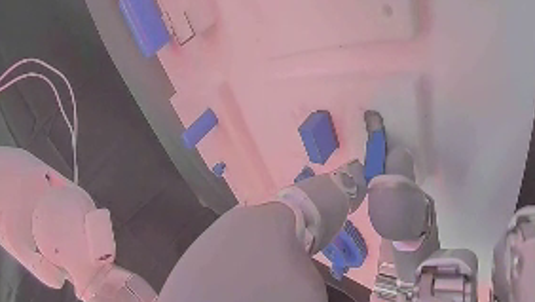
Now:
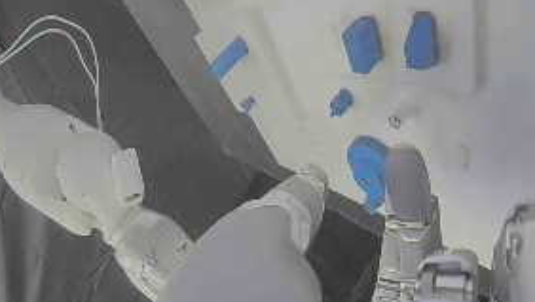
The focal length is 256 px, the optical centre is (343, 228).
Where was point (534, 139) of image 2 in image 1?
[480, 222]
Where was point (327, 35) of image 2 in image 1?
[288, 120]
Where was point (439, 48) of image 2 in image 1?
[388, 143]
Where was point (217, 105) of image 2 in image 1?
[192, 161]
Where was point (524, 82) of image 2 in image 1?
[469, 173]
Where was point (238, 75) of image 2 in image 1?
[210, 142]
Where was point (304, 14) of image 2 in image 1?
[268, 98]
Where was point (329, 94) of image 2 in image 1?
[293, 170]
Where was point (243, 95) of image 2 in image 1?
[215, 160]
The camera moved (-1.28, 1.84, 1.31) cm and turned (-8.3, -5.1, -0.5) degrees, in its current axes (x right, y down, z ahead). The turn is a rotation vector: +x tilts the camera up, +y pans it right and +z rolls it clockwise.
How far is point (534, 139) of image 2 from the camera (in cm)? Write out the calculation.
Match in image 1: (480, 222)
Lens distortion: too large to triangulate
Depth ~ 11.7 cm
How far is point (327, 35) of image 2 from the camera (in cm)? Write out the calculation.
Match in image 1: (288, 120)
Lens distortion: too large to triangulate
Depth ~ 16.3 cm
